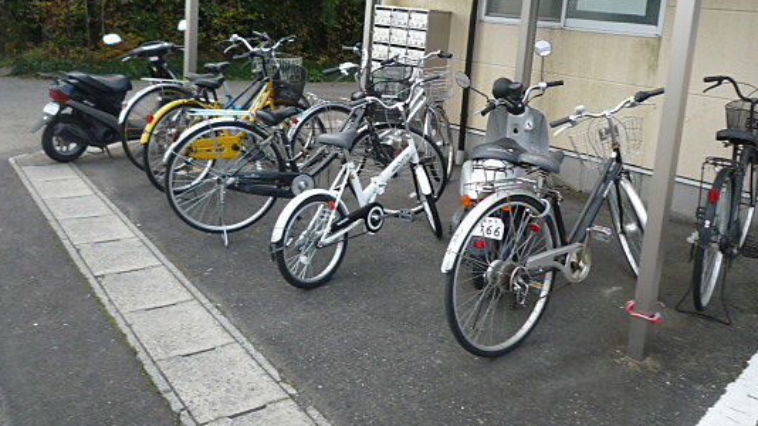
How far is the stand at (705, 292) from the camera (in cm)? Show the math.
Endpoints: (719, 250), (720, 323)
True size ≈ 35.7 cm
Apparent size = √((720 − 719)² + (323 − 250)²) = 73 px
Focal length ≈ 660 px
Depth = focal length × true size ÷ apparent size = 660 × 35.7 ÷ 73 = 322.8 cm
